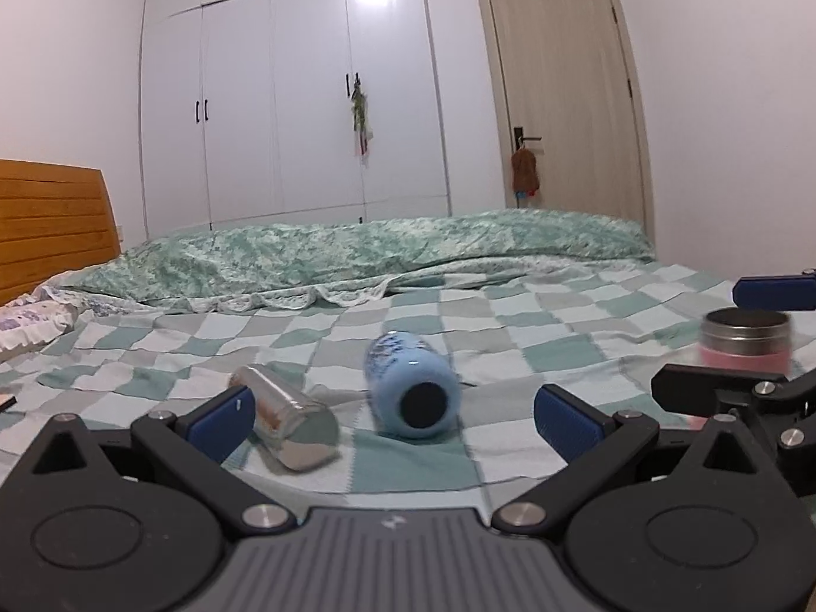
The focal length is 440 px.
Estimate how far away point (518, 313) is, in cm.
77.6
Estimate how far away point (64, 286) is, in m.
1.014
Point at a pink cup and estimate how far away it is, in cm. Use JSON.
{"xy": [745, 341], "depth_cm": 23.2}
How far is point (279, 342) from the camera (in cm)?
73.7
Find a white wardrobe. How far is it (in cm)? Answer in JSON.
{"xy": [304, 82], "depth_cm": 215.2}
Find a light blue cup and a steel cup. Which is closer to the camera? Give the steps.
Light blue cup: pixel (413, 393), depth ≈ 37.7 cm
Steel cup: pixel (292, 420), depth ≈ 33.8 cm
Depths: 33.8 < 37.7
Closer: steel cup
